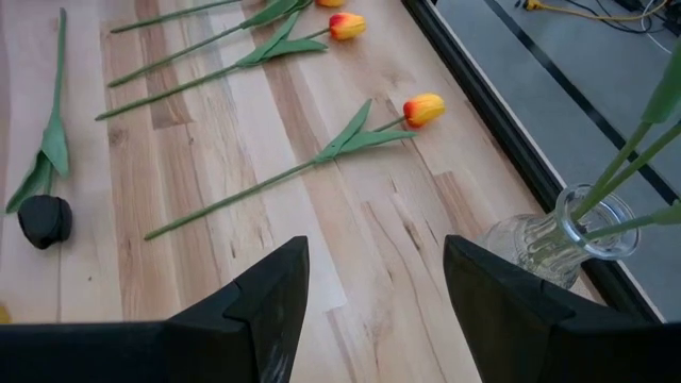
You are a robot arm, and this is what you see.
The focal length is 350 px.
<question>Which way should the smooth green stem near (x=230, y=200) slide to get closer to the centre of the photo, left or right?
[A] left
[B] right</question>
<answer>[B] right</answer>
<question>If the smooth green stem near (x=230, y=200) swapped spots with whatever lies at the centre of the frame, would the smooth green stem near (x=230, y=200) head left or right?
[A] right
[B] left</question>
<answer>[A] right</answer>
